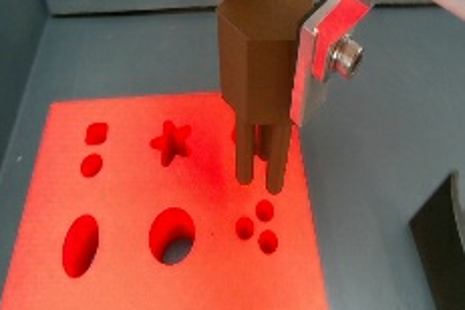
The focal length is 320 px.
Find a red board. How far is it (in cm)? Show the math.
Pixel: (95, 290)
Endpoints: (17, 241), (315, 241)
Apparent size = 315 − 17 = 298 px
Real size ≈ 22.8 cm
Distance = focal length × real size / apparent size = 320 × 22.8 / 298 = 24.5 cm
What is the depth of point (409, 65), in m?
0.409
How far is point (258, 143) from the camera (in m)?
0.203
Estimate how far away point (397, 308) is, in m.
0.277
